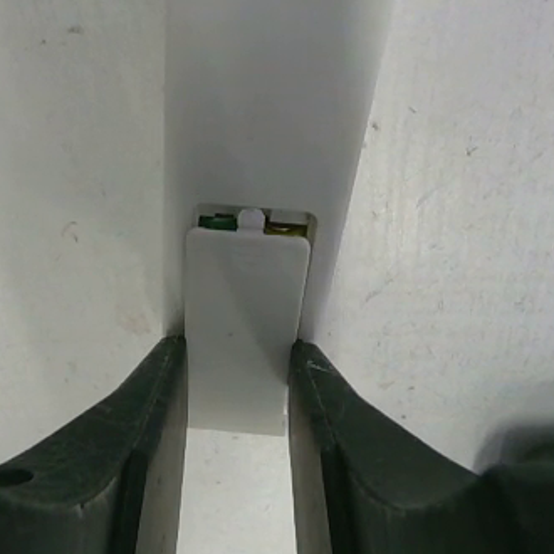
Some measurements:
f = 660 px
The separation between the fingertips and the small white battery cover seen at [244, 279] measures 2 centimetres.
